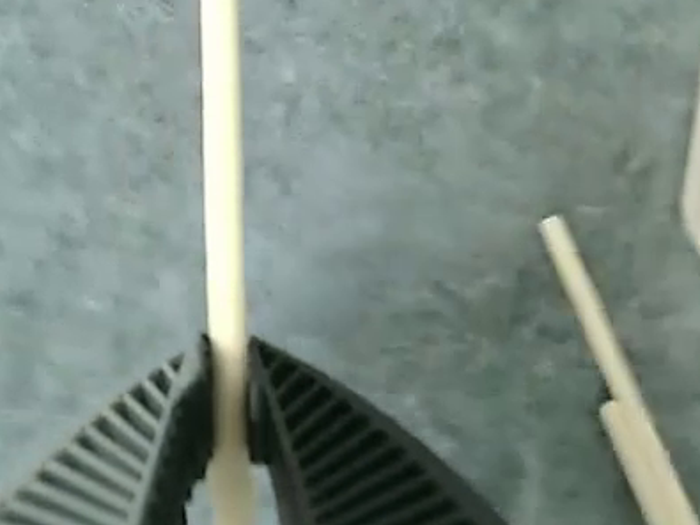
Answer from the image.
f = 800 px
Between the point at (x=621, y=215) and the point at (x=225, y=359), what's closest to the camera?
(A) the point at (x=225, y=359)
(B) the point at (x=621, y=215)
A
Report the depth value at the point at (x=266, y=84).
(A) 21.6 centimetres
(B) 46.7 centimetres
A
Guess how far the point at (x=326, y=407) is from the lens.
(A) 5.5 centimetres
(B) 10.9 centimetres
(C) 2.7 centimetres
B
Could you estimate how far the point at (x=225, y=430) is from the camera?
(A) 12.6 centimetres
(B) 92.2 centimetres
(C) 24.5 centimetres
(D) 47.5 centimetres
A
